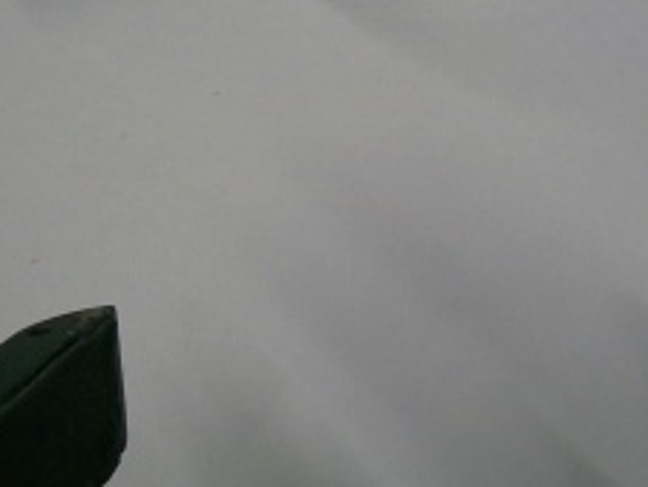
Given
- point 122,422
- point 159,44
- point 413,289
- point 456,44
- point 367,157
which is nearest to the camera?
point 122,422

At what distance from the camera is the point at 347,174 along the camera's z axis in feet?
0.56

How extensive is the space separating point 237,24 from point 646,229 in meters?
0.15

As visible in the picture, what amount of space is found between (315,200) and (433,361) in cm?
5.5

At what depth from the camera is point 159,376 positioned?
0.460 feet

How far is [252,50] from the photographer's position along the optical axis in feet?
0.68

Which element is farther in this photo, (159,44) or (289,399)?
(159,44)

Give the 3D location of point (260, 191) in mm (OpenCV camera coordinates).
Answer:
(-17, -14, 170)

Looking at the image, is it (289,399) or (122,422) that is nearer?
(122,422)

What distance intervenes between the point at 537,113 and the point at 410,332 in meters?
0.08

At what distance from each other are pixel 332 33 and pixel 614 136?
95 millimetres

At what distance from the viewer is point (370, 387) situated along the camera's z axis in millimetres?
131

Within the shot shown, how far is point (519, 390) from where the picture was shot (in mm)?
126

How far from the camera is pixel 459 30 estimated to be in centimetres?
20.0

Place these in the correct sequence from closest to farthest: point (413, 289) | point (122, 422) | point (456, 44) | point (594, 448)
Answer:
point (122, 422) < point (594, 448) < point (413, 289) < point (456, 44)

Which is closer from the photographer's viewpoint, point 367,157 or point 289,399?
point 289,399

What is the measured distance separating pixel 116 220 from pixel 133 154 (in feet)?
0.08

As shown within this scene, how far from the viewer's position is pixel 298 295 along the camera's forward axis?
0.15m

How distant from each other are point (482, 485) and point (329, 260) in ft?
0.21

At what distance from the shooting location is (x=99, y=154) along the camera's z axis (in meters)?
0.19

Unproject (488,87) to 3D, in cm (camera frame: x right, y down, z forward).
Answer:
(4.8, -4.5, 18.2)

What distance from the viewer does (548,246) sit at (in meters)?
0.15

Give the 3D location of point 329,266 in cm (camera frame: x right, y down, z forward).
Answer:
(0.2, 0.6, 15.2)
